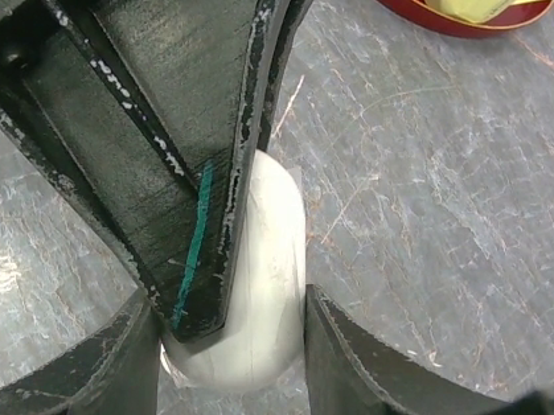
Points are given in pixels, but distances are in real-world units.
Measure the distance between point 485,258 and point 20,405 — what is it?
1.383 ft

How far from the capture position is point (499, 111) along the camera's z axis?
505 mm

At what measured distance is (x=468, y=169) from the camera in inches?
18.24

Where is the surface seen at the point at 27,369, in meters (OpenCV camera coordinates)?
(-0.141, 0.091, 0.278)

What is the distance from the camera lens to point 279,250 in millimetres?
124

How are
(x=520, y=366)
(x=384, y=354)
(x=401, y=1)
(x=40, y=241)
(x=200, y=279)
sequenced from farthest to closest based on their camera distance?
(x=401, y=1) > (x=520, y=366) > (x=40, y=241) > (x=200, y=279) > (x=384, y=354)

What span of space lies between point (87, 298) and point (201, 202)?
224 millimetres

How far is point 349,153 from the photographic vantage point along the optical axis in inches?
16.54

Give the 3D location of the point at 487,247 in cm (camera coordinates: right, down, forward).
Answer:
(17.4, 3.4, 43.9)

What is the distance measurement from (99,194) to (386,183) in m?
0.34

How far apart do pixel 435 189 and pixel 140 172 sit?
36.7 centimetres

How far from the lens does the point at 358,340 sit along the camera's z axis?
0.337 ft

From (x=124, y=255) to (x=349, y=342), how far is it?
0.05 m

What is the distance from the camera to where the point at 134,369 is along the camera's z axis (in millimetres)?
98

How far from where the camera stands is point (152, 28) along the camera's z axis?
0.10m

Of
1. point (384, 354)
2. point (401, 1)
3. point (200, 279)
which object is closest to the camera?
point (384, 354)

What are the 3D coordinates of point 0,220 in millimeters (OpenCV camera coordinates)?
(-167, 7, 301)

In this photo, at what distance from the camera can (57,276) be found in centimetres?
30.2

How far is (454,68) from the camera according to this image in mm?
504

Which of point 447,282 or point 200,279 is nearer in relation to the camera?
point 200,279

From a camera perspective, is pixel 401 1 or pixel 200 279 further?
pixel 401 1

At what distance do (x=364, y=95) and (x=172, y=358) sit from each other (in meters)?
0.36

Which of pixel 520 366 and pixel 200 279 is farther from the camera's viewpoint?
pixel 520 366
